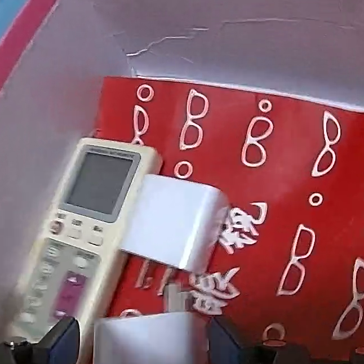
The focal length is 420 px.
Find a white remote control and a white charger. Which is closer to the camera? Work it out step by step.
White remote control: at (86, 228), depth: about 21.4 cm
White charger: at (176, 226), depth: about 19.1 cm
Comparison: 19.1 < 21.4
Answer: white charger
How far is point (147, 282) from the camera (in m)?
0.202
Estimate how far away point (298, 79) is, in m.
0.203
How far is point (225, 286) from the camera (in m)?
0.186
